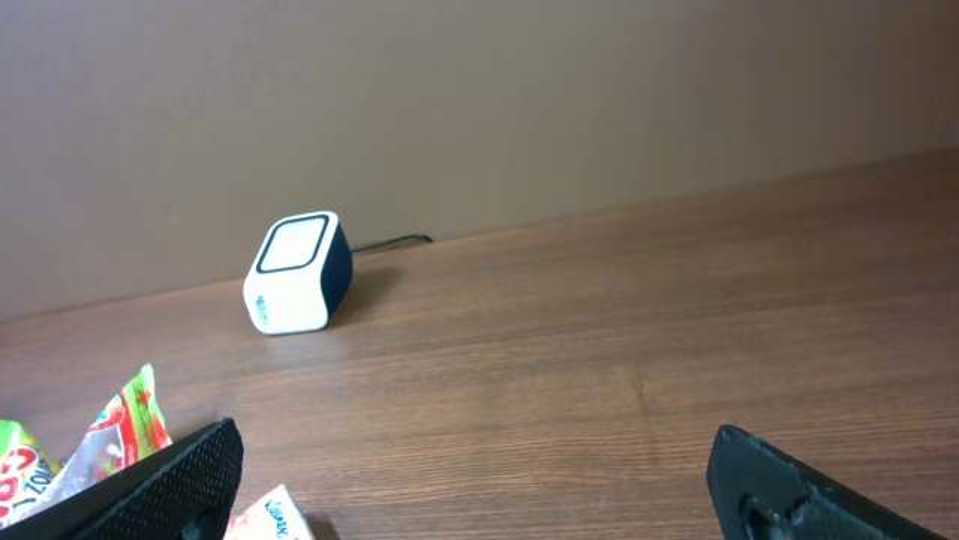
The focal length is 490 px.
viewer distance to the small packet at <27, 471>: 12.8in.
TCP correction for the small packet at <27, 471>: 11.9in to the left and 7.4in down.
